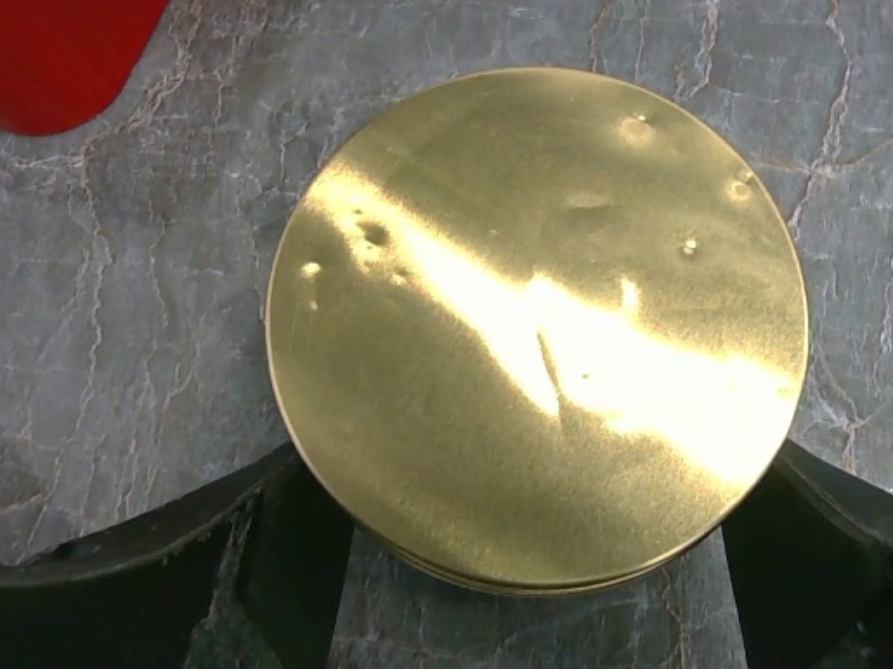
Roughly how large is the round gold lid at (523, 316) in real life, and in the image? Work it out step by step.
True size: about 8.0 cm
Edges: (329, 162), (744, 493)
Apparent size = sqrt((744 - 329)^2 + (493 - 162)^2) = 531 px
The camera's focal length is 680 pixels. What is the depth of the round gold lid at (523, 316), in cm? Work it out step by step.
Distance from the camera = focal length * true size / apparent size = 680 * 8.0 / 531 = 10.2 cm
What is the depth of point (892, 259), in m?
0.178
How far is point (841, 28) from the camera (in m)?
0.198
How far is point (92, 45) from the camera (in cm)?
17.2
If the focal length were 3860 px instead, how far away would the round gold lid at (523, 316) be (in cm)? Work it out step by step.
Distance from the camera = focal length * true size / apparent size = 3860 * 8.0 / 531 = 58.2 cm
